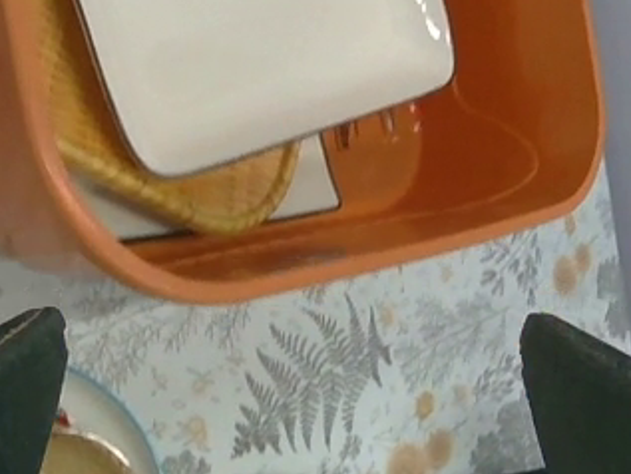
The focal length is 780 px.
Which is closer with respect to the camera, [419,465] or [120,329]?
[120,329]

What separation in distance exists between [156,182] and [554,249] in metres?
0.471

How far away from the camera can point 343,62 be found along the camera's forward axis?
0.469m

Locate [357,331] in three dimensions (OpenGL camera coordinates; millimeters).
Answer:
(30, -69, -573)

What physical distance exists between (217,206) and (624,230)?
1.939 ft

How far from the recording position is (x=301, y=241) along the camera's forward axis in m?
0.445

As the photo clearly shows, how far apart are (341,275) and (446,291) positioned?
0.320 meters

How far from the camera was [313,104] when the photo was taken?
17.82 inches

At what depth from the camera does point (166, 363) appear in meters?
0.467

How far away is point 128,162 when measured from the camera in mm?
393

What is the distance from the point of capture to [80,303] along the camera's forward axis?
435 millimetres

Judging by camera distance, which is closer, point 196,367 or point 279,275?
point 279,275

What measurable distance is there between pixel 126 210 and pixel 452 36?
0.931ft

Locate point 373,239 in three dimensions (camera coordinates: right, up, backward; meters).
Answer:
(0.030, -0.002, -0.413)

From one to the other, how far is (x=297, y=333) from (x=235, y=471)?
0.328ft

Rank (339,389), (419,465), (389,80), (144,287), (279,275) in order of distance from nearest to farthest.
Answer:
(144,287) → (279,275) → (389,80) → (339,389) → (419,465)

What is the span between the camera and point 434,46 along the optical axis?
20.07 inches

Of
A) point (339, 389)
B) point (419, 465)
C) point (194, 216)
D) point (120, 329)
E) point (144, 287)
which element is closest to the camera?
point (144, 287)

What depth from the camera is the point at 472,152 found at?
0.555m

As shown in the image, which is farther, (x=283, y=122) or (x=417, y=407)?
(x=417, y=407)

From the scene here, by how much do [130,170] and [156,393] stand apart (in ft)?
0.472

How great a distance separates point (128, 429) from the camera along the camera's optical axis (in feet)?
1.388

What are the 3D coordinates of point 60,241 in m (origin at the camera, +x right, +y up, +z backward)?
(-0.095, -0.002, -0.290)
